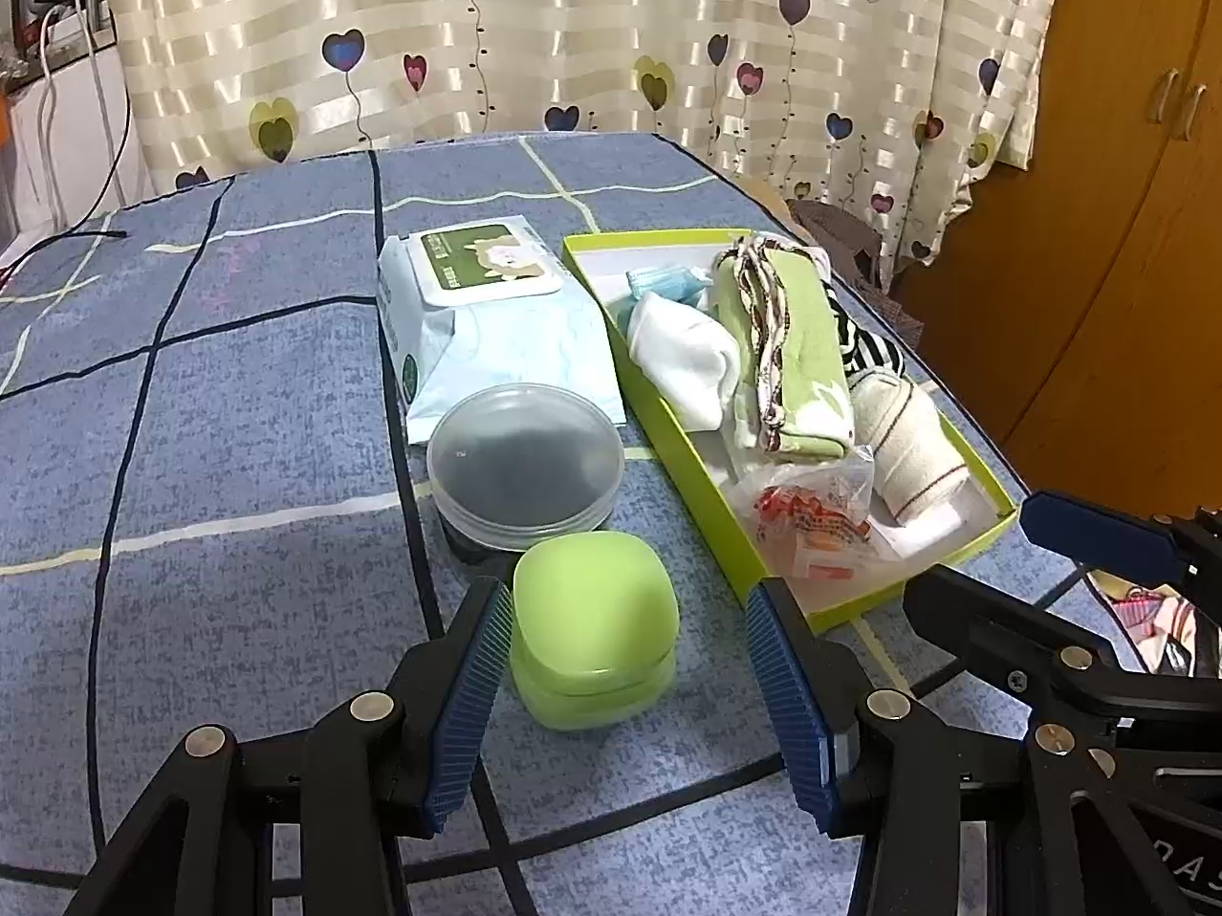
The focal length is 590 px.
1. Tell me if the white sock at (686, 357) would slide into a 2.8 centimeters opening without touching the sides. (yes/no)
no
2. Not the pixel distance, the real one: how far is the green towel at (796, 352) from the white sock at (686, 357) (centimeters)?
I get 5.1 centimeters.
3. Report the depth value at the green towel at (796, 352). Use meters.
Approximately 0.257 meters.
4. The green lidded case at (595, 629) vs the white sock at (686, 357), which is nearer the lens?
It's the green lidded case.
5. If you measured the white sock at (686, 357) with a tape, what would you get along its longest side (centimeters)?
Maybe 6.2 centimeters.
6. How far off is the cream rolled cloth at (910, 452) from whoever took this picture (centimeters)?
About 25.5 centimeters.
